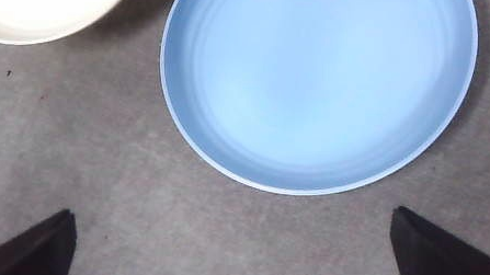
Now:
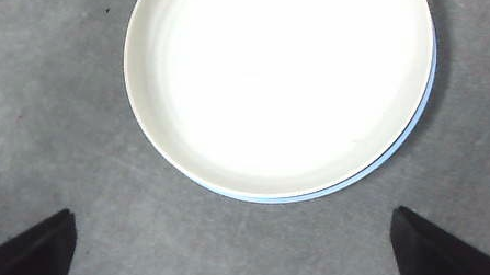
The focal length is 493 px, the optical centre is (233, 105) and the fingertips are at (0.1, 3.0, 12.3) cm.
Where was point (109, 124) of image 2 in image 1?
[130, 108]
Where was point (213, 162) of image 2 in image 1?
[235, 152]
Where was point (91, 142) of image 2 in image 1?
[112, 126]
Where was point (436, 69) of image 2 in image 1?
[475, 65]
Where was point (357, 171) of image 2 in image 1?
[385, 168]
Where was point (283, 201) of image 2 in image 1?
[306, 193]
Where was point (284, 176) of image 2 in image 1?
[311, 168]
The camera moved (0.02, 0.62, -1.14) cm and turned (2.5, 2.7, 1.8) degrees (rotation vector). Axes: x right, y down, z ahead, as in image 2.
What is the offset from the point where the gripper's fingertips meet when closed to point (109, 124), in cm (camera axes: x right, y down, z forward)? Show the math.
Same point in image 1: (130, 108)
Lens distortion: small
Without the rotation = (130, 108) rotated by (-2.5, -2.7, -1.8) degrees = (106, 133)
Disparity in y = 133 - 124 = 9 px, too small to triangulate
Estimated depth ~ 37.2 cm
Right of the camera = (x - centre x) * depth / focal length = (109 - 233) * 37.2 / 493 = -9.4 cm
Down from the camera = (y - centre y) * depth / focal length = (124 - 105) * 37.2 / 493 = 1.4 cm
From the fingertips = (right, down, depth) - fingertips = (-9.4, 1.4, 37.2) - (0.1, 3.0, 12.3) = (-9.5, -1.6, 24.9) cm
Between the fingers? no
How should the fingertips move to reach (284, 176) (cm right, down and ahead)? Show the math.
Same point in image 1: (311, 168)
Lens distortion: small, but the point shifts too little to triangulate reliably
Estimated depth ~ 31.9 cm
Right of the camera = (x - centre x) * depth / focal length = (284 - 233) * 31.9 / 493 = 3.3 cm
Down from the camera = (y - centre y) * depth / focal length = (176 - 105) * 31.9 / 493 = 4.6 cm
From the fingertips = (right, down, depth) - fingertips = (3.3, 4.6, 31.9) - (0.1, 3.0, 12.3) = (3.2, 1.6, 19.6) cm
Between the fingers? no
